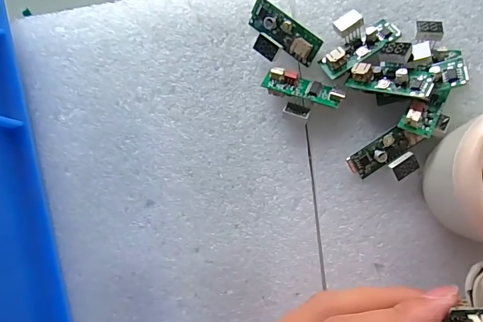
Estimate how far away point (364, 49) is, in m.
0.168
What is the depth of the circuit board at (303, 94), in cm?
17.6
